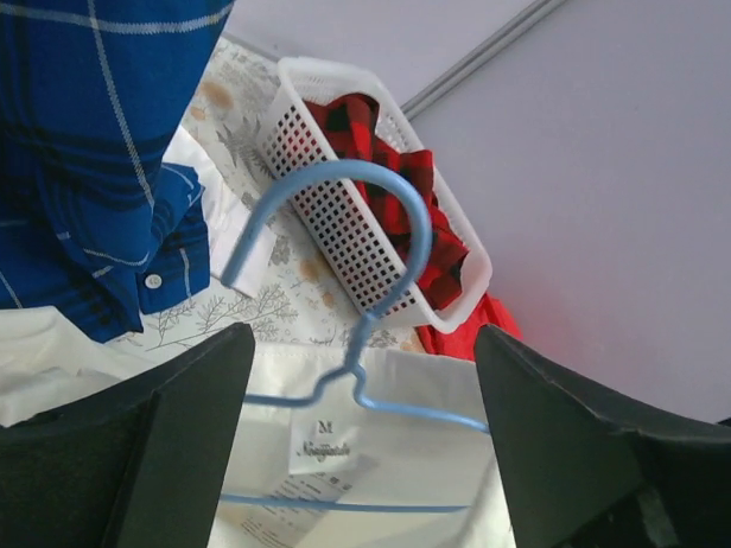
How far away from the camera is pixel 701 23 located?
0.698m

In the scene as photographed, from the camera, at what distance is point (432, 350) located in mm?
643

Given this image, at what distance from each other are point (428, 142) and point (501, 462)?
928mm

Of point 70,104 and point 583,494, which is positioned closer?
point 583,494

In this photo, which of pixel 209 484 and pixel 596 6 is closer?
pixel 209 484

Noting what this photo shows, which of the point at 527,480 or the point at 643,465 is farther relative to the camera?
the point at 527,480

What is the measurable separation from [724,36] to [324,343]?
0.752 m

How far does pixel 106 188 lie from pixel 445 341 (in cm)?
51.2

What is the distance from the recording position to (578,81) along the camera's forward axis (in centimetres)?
80.5

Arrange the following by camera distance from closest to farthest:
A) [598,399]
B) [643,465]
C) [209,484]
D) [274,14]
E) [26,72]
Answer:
[643,465]
[598,399]
[209,484]
[26,72]
[274,14]

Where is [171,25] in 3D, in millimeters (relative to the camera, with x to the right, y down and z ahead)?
(-69, -88, 163)

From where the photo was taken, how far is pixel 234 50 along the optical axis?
63.0cm

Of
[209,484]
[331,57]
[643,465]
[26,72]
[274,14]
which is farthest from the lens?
[331,57]

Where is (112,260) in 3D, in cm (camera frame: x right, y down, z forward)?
(-13.9, -0.7, 25.5)

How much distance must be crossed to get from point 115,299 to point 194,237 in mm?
81

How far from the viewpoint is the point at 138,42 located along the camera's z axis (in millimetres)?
165

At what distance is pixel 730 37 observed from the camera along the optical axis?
0.677 metres

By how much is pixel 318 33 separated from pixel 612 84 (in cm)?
50.1

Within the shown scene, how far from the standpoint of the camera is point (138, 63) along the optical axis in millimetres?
170

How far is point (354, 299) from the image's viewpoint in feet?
1.821

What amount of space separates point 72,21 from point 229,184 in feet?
1.114

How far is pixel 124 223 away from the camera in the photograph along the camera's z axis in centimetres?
22.7

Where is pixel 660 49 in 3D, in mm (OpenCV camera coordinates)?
(478, -364, 730)
